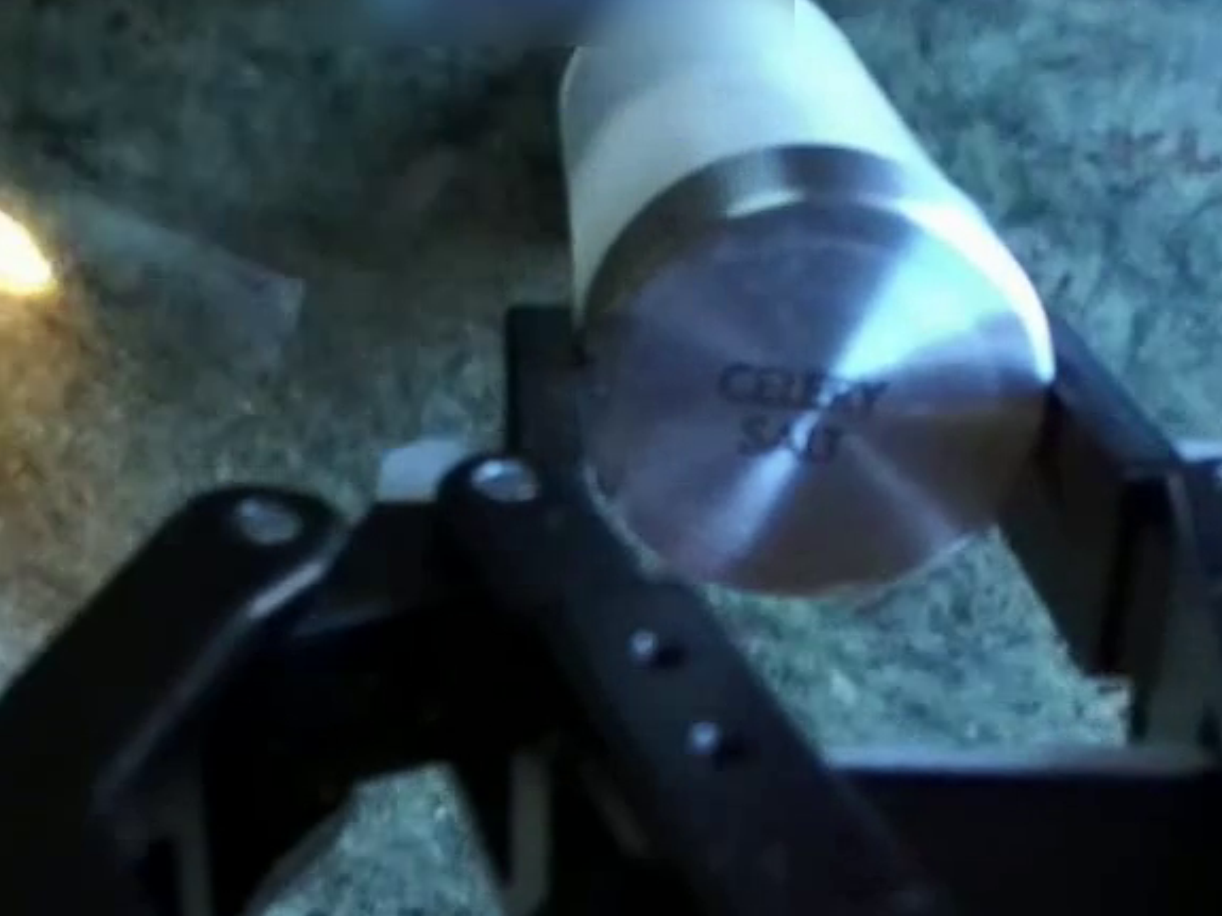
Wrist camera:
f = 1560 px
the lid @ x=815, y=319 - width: 0.043 metres
